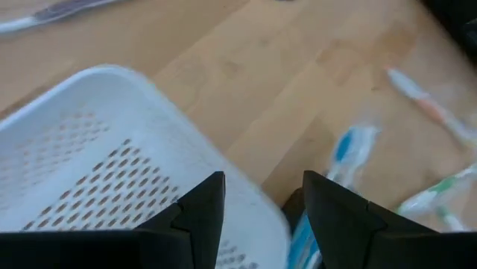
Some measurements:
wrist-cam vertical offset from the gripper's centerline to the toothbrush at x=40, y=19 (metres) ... 0.078 up
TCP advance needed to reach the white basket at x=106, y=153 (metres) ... 0.073
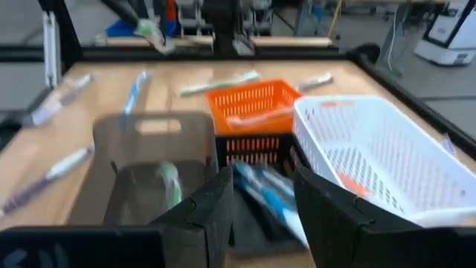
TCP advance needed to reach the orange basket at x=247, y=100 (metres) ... 0.329
